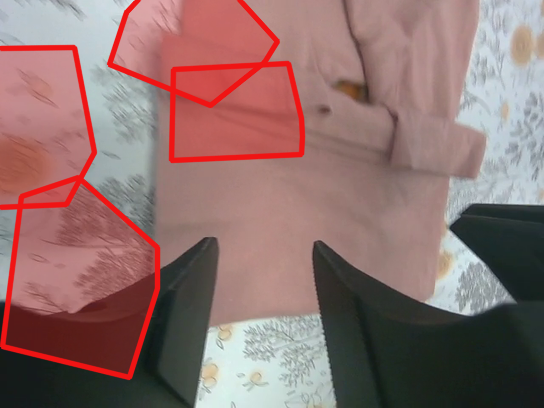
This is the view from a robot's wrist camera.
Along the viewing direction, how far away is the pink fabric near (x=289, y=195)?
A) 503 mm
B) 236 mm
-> B
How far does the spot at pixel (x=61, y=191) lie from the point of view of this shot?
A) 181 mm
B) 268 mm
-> A
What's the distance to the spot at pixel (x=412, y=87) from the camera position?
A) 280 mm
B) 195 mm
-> A
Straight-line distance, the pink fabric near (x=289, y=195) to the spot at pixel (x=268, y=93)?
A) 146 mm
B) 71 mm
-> B
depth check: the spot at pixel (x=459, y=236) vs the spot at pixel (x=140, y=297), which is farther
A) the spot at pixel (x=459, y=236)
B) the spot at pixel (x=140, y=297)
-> A
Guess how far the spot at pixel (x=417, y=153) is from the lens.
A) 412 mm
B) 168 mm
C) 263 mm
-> C
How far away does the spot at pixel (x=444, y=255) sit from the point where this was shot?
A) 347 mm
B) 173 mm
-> A
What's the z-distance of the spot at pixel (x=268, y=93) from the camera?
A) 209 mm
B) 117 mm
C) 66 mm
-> A
